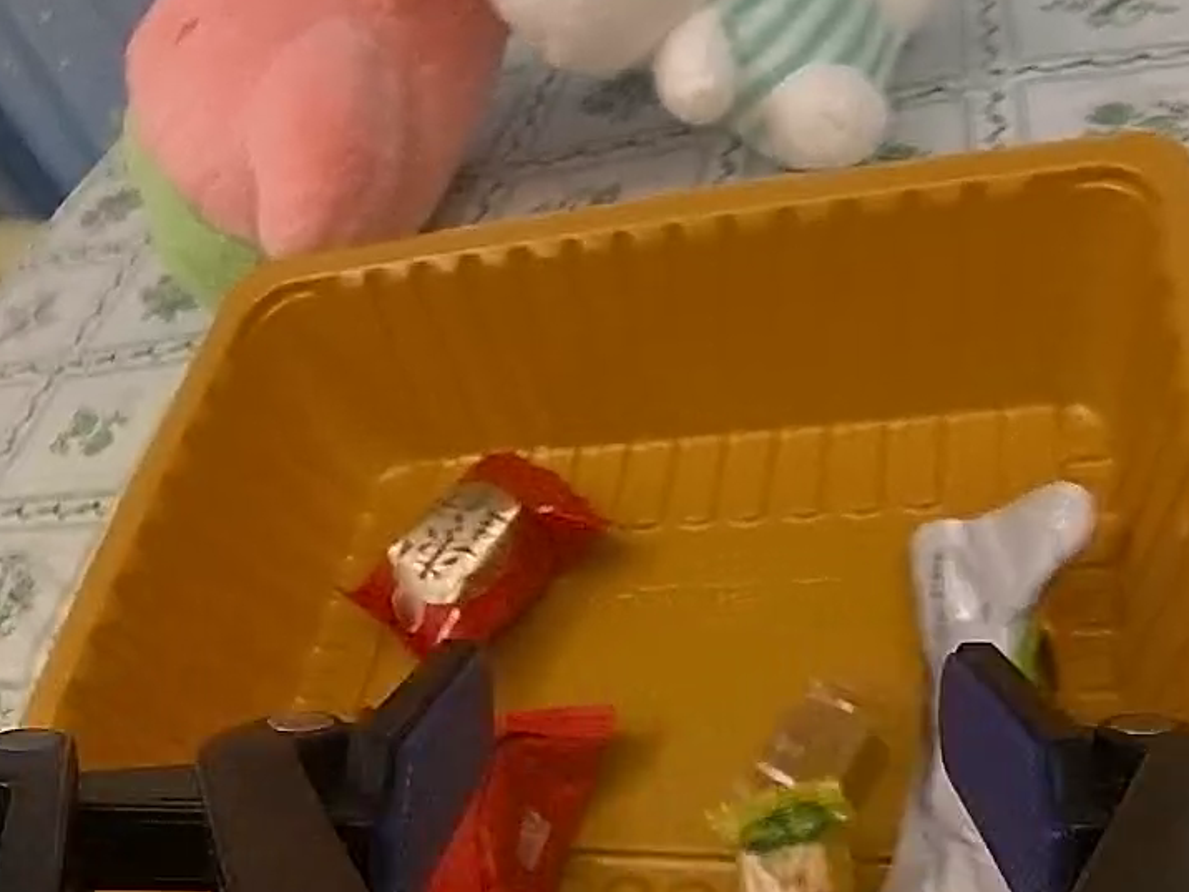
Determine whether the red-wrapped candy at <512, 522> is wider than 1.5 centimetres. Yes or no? Yes
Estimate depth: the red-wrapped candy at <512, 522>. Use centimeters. 31 centimetres
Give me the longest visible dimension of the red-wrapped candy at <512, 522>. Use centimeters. 6 centimetres
